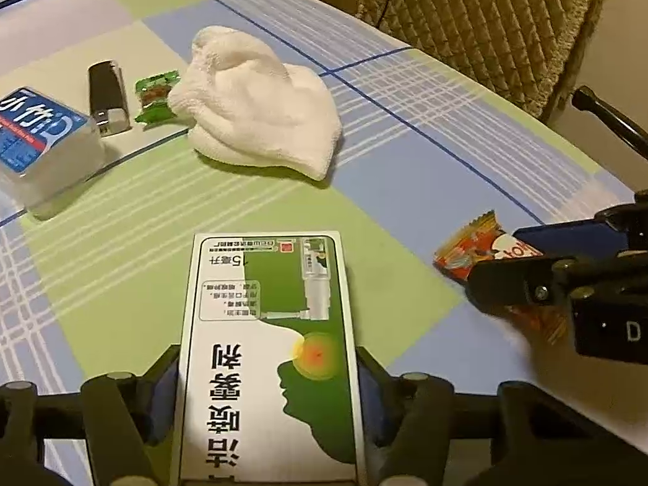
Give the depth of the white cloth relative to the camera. Estimated at 227 millimetres.
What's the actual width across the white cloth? Approximately 89 millimetres.
